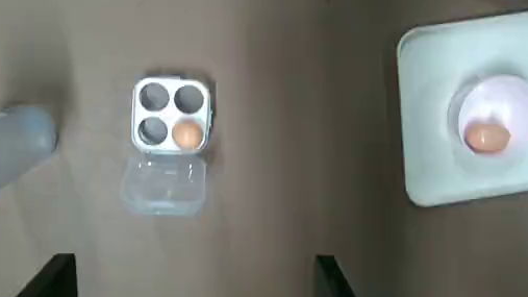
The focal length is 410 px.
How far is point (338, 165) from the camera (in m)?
0.603
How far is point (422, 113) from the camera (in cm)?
59.5
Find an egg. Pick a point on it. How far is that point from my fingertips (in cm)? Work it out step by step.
Where the fingertips would meet: pixel (198, 260), depth ≈ 15.6 cm
Egg: pixel (486, 135), depth ≈ 57.0 cm
Forward = object depth − fingertip depth = 57.0 − 15.6 = 41.4 cm
Right of the fingertips ≈ 38.9 cm
Down from the fingertips ≈ -4.2 cm
Straight-line distance = √(forward² + right² + down²) = √(41.4² + 38.9² + (-4.2)²) = 57.0 cm
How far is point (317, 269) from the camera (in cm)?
13.2
